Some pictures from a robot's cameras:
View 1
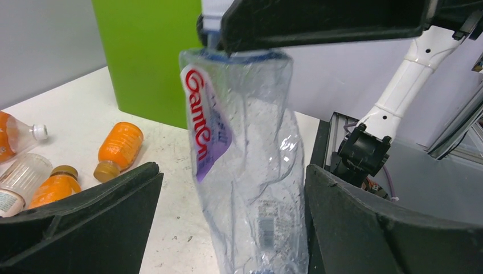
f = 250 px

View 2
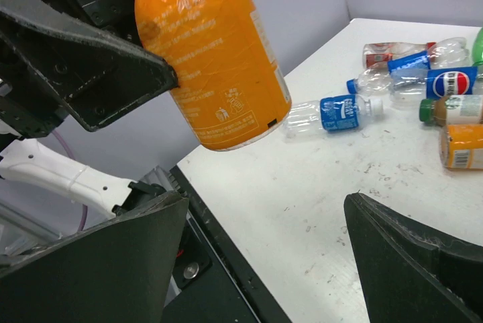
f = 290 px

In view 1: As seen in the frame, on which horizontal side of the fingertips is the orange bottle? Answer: Left.
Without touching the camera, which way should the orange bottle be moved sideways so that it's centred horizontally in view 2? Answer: Left.
